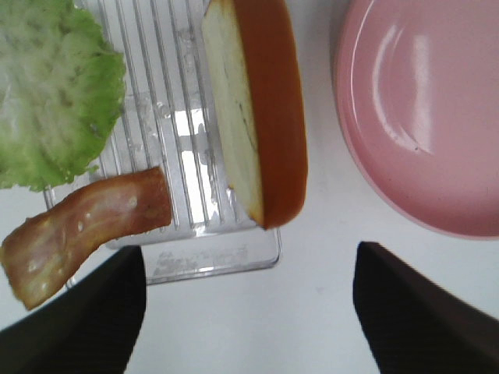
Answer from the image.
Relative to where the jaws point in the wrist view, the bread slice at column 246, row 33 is 2.7 inches up.
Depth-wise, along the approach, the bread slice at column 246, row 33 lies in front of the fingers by 1.2 inches.
